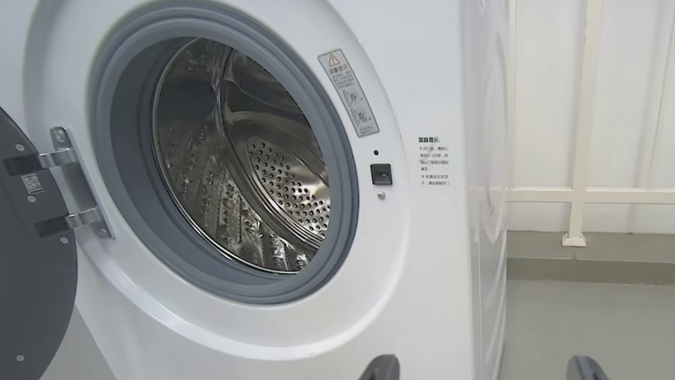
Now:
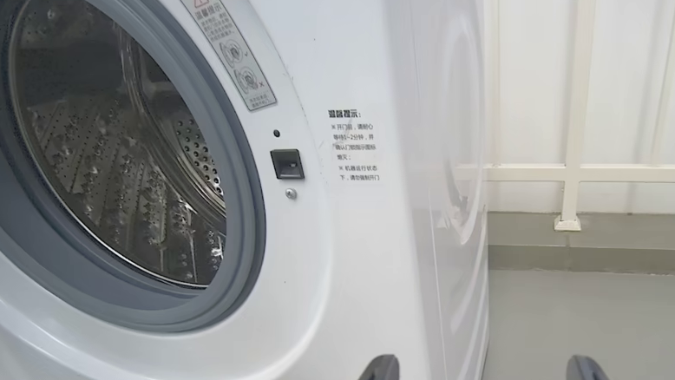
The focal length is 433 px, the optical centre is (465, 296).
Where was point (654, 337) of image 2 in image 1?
[651, 336]
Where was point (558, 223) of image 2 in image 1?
[565, 239]
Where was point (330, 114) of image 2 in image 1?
[420, 139]
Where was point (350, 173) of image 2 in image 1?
[428, 180]
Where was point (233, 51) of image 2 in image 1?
[352, 96]
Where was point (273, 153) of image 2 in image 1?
[372, 166]
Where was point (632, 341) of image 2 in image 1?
[631, 339]
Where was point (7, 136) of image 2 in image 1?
[147, 148]
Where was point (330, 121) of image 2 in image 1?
[418, 145]
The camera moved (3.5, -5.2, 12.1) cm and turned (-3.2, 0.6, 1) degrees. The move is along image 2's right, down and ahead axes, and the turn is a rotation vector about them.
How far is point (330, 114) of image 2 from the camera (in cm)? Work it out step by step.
Match in image 1: (420, 139)
Lens distortion: small
With the camera's turn undone = (420, 139) rotated by (3.2, -0.6, -1) degrees = (411, 112)
Shift in x = 411 - 330 = 81 px
Pixels from centre = 411 - 465 = -54 px
Depth = (focal length * move right - pixels from centre * move ahead) / shift = (433 * 3.5 - (-54) * 12.1) / 81 = (1515.5 - (-653.4)) / 81 = 2168.9 / 81 = 26.8 cm
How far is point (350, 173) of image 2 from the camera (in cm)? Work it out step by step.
Match in image 1: (428, 180)
Lens distortion: small
With the camera's turn undone = (428, 180) rotated by (3.2, -0.6, -1) degrees = (420, 154)
Shift in x = 420 - 350 = 70 px
Pixels from centre = 420 - 465 = -45 px
Depth = (focal length * move right - pixels from centre * move ahead) / shift = (433 * 3.5 - (-45) * 12.1) / 70 = (1515.5 - (-544.5)) / 70 = 2060 / 70 = 29.4 cm
